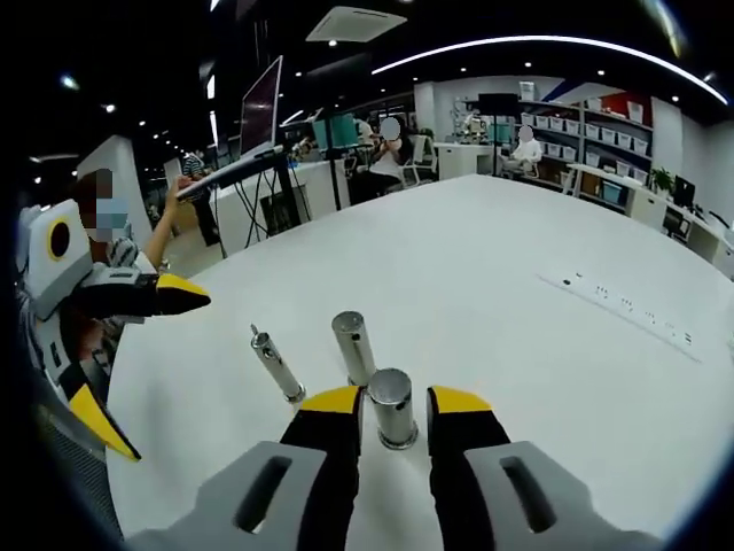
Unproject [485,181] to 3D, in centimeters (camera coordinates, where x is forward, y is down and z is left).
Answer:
(72.9, -33.8, -35.5)

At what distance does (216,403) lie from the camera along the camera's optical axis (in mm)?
154

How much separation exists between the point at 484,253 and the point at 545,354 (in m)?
0.184

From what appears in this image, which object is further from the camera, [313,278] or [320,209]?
[320,209]

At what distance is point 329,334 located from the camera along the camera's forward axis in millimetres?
220

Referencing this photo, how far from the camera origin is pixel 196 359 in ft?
0.642

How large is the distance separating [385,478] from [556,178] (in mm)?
5134

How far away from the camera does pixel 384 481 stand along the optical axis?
0.352 ft

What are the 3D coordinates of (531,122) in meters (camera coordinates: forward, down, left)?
(3.326, -3.119, -2.946)

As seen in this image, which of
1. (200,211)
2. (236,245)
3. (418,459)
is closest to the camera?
(418,459)

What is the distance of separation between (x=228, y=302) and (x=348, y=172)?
2.116 meters

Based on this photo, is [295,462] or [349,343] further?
[349,343]

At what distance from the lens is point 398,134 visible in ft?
6.861

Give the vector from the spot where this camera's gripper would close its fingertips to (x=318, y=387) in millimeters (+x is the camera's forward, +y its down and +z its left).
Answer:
(46, 22, 54)

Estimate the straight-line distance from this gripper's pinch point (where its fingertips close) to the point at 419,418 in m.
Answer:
0.041

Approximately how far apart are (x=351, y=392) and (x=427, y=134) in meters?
4.263

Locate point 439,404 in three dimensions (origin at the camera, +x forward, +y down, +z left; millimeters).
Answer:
(84, 48, -22)

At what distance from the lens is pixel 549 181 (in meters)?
3.501

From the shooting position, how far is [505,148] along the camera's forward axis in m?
3.164

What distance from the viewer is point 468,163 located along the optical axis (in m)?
2.879

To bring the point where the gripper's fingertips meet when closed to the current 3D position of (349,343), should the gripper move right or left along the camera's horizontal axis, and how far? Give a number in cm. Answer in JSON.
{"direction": "left", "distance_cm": 2.3}

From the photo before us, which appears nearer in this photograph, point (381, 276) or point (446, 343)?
point (446, 343)

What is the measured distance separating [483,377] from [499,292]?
114mm

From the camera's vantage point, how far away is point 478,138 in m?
3.354

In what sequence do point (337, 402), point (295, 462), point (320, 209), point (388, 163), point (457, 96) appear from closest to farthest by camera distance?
1. point (295, 462)
2. point (337, 402)
3. point (320, 209)
4. point (388, 163)
5. point (457, 96)

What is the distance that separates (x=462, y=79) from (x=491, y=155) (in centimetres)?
306.7

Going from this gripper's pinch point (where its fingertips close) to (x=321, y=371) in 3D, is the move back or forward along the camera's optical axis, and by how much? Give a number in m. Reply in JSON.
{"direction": "forward", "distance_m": 0.060}
